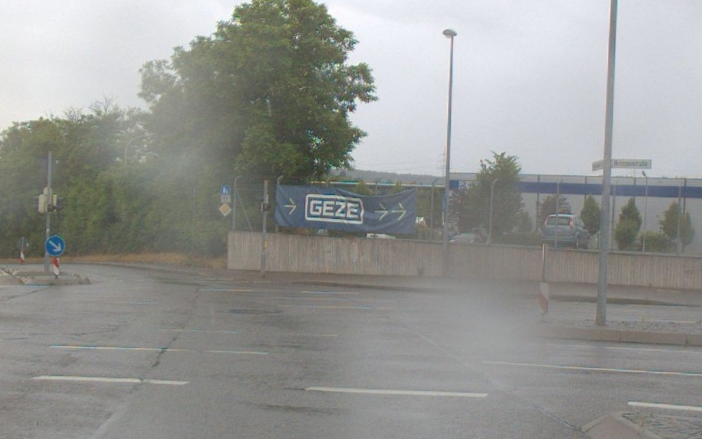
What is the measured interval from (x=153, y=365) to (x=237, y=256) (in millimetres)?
33052

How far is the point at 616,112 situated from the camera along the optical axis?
1993cm

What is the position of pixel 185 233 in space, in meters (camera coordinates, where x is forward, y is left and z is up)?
(59.30, 8.39, -0.69)

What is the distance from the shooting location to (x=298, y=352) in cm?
1528

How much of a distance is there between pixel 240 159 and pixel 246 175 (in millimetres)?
7006

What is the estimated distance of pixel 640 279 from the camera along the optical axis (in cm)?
3518

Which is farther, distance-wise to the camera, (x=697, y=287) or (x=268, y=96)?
(x=268, y=96)

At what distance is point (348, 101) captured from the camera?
51332 mm

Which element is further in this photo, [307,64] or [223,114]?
[223,114]

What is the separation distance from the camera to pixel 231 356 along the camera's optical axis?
14.6 m

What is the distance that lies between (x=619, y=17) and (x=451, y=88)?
19418 mm

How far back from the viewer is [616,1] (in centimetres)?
1988

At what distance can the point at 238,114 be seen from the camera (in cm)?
5022

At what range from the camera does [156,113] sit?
61.2 meters

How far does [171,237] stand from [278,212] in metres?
18.2

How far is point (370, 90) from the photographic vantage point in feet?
166

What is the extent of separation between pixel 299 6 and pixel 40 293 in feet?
71.3

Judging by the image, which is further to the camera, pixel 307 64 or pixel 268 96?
pixel 268 96

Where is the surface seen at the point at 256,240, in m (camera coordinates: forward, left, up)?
(45.94, 3.72, -0.76)

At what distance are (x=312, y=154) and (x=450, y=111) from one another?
13.3 metres

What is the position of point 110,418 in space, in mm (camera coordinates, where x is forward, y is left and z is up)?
(9617, 1985, -1561)

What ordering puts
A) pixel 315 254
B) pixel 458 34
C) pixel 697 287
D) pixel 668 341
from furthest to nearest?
pixel 315 254
pixel 458 34
pixel 697 287
pixel 668 341

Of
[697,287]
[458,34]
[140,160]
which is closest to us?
[697,287]
